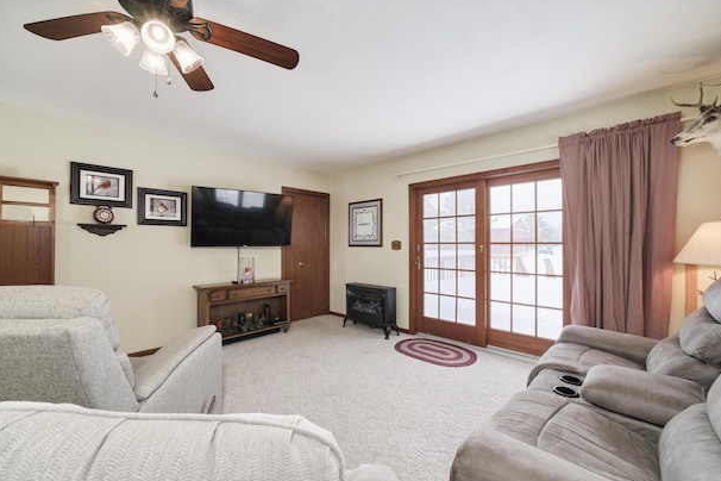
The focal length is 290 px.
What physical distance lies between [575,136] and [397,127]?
1.61 meters

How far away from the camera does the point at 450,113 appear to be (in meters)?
2.73

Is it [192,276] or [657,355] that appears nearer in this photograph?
[657,355]

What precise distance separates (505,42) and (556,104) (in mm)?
1122

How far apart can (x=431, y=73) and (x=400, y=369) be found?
253 centimetres

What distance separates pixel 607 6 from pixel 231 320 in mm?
4315

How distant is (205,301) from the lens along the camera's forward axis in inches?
129

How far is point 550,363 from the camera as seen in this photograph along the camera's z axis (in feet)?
5.77

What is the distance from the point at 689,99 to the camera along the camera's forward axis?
221 cm

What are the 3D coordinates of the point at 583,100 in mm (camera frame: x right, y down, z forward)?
(1874, -1178, 2466)

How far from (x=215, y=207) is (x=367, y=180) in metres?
2.15

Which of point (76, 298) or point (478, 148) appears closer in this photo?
point (76, 298)

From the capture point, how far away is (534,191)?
303 centimetres

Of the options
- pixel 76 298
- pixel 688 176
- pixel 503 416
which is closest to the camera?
pixel 76 298

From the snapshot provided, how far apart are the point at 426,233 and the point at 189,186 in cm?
301

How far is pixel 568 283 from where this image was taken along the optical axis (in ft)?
9.10

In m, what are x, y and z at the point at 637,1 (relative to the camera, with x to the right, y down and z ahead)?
(1.40, -1.21, 1.49)

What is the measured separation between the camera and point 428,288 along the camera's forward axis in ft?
12.7

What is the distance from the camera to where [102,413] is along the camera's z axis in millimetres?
477

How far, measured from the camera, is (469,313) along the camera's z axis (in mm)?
3495

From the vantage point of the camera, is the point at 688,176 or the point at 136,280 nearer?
the point at 688,176

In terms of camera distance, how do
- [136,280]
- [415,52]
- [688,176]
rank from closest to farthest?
1. [415,52]
2. [688,176]
3. [136,280]

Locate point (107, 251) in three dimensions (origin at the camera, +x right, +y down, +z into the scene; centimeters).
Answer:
(-258, 11, 295)
